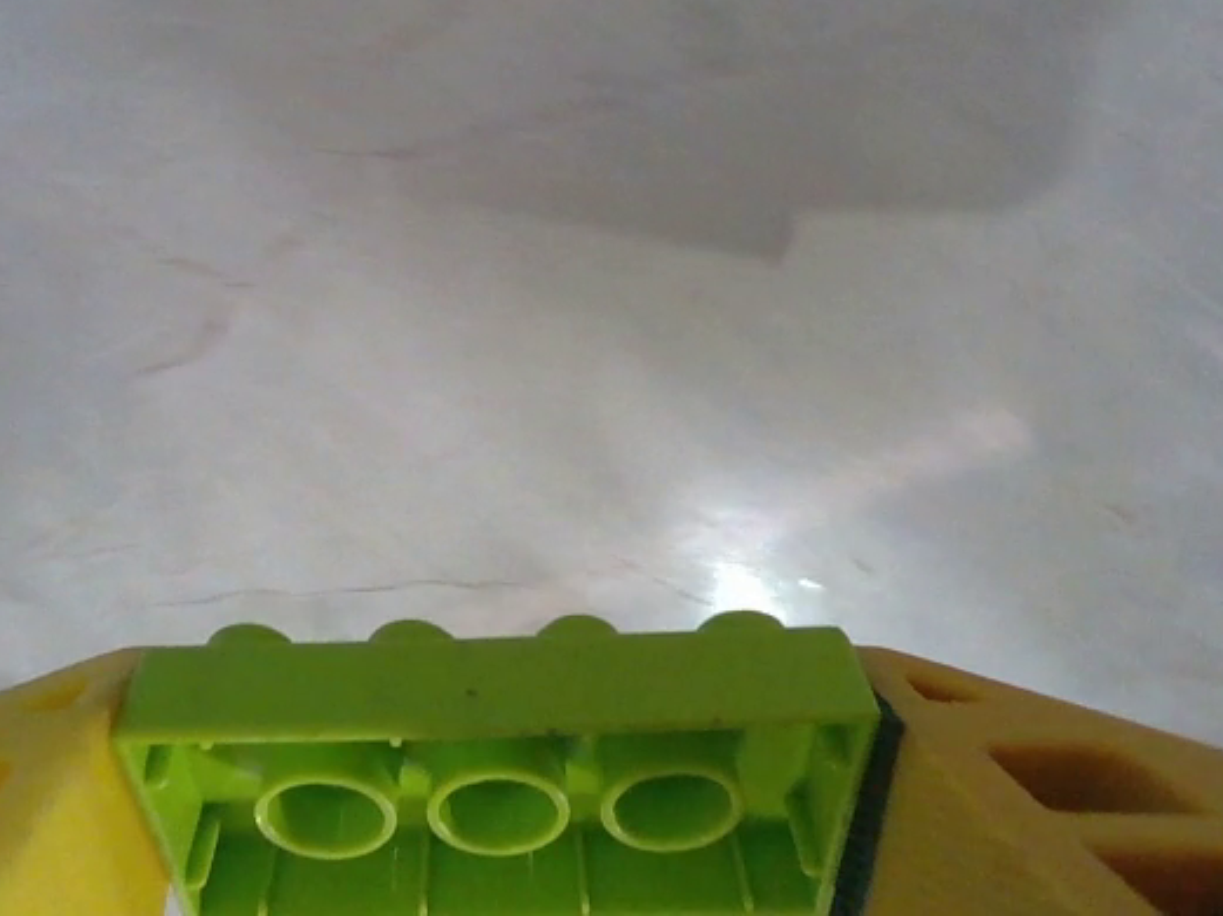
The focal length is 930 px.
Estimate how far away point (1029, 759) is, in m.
0.071
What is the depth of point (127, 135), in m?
0.167
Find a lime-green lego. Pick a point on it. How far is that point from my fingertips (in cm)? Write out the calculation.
Where the fingertips would meet: at (501, 703), depth ≈ 9.3 cm
Lime-green lego: at (573, 769), depth ≈ 8.1 cm
Forward = object depth - fingertip depth = 8.1 - 9.3 = -1.2 cm
Right of the fingertips ≈ 0.6 cm
Down from the fingertips ≈ 0.1 cm
Straight-line distance = √(forward² + right² + down²) = √((-1.2)² + 0.6² + 0.1²) = 1.3 cm
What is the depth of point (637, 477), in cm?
16.3
